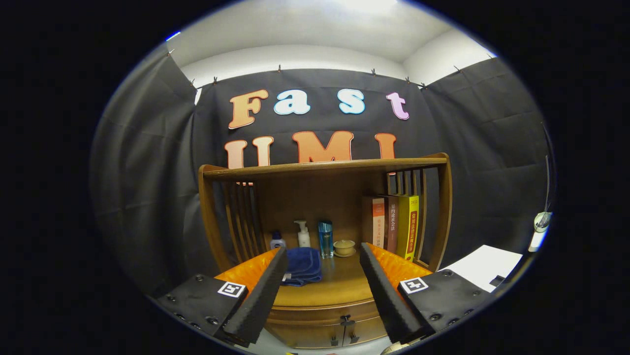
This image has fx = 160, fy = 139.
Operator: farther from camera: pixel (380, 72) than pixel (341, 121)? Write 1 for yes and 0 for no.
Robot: 1
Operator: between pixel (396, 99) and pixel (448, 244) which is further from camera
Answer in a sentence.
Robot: I'd go with pixel (396, 99).
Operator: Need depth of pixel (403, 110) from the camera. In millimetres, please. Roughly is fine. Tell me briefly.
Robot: Approximately 1029 millimetres.
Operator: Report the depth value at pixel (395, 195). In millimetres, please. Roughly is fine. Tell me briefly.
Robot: Close to 499 millimetres.
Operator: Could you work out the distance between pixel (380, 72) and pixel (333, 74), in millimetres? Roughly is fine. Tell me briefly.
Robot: Best guess: 523 millimetres.
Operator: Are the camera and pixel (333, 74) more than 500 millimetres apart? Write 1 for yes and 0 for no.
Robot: 1
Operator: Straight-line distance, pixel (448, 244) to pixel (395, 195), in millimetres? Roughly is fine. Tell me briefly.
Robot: 959 millimetres or so.
